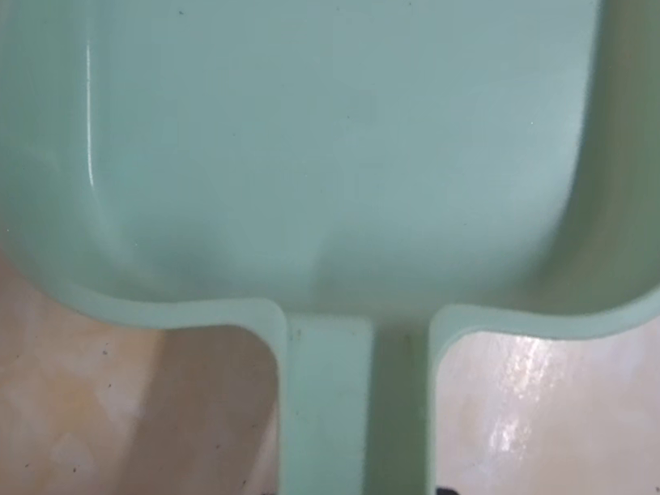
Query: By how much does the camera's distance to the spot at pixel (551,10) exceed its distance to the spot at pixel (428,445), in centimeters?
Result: 5 centimetres.
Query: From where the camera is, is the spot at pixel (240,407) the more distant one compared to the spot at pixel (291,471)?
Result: Yes.
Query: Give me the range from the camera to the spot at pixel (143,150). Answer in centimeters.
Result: 13 centimetres.
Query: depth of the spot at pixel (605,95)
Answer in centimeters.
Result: 13 centimetres.
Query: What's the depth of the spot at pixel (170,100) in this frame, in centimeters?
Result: 13 centimetres.
